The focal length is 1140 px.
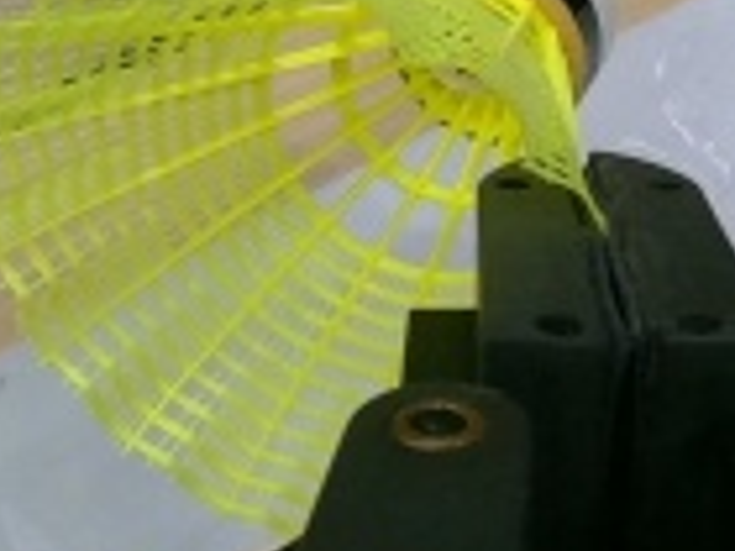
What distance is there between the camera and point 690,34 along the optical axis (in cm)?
33.6

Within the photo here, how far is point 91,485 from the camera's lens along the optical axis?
0.975ft

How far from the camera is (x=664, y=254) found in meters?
0.096

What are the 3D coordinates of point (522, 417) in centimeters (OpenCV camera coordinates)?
(1.1, 0.9, 7.6)

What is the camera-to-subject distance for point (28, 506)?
11.75 inches

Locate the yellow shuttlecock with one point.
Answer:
(238, 181)

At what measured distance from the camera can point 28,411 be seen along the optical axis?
313mm

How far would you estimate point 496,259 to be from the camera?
0.098 metres

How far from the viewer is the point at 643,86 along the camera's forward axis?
1.076 feet

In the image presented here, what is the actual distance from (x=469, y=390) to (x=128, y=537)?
0.224 m

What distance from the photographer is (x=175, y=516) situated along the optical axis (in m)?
0.287

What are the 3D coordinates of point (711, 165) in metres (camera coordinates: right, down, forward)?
(0.096, -0.031, 0.307)
